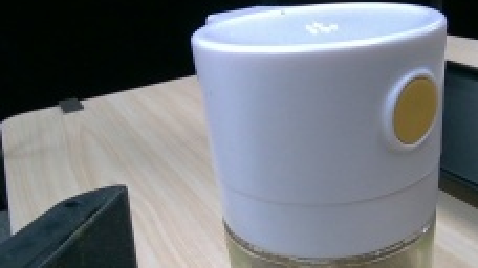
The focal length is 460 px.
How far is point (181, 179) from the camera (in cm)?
33.6
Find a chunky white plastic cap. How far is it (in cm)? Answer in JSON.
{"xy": [321, 74], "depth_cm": 9.1}
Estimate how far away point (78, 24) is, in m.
1.14
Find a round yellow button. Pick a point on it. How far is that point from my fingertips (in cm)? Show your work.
Where the fingertips would meet: pixel (345, 196), depth ≈ 11.2 cm
Round yellow button: pixel (416, 101), depth ≈ 9.9 cm
Ahead = object depth − fingertip depth = 9.9 − 11.2 = -1.3 cm
Right of the fingertips ≈ 1.4 cm
Down from the fingertips ≈ -2.1 cm
Distance = √(ahead² + right² + down²) = √((-1.3)² + 1.4² + (-2.1)²) = 2.8 cm
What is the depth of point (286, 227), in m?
0.11
